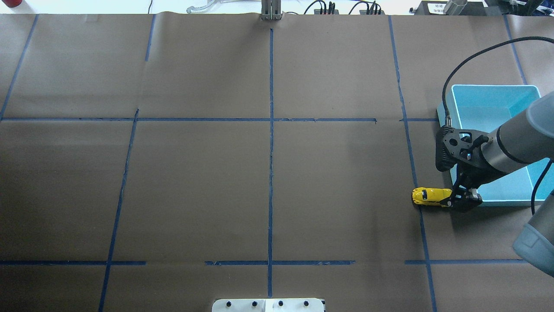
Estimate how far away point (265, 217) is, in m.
0.795
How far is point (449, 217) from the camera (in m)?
0.797
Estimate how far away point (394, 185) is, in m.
0.828
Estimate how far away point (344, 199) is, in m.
0.816
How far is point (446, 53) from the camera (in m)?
0.985
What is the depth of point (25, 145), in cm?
85.8
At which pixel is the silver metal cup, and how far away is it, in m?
(452, 7), 1.076 m
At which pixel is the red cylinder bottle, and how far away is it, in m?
(11, 3), 1.162 m
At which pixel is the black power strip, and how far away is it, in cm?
(331, 10), 112.3 cm
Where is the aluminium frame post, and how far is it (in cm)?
(271, 10), 99.2 cm
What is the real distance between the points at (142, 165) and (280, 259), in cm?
45.7
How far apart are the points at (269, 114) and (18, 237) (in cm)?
72.5
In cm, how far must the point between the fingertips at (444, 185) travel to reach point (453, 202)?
7.2
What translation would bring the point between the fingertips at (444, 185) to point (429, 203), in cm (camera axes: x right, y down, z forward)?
1.9, 5.8, 10.5
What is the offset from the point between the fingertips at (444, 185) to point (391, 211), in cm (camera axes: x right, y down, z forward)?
-8.0, 8.0, 11.0
